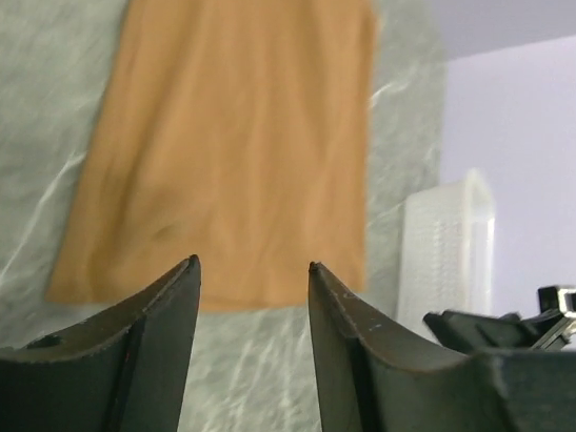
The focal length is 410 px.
The spot at [515, 314] has a depth from the camera of 20.3 inches.
The spot at [216, 50] has a depth from the camera of 11.9 inches.
The camera depth at the spot at [176, 410] is 4.5 inches.
The actual distance between the spot at [103, 377] and the spot at [101, 392] is close to 0.1 inches.
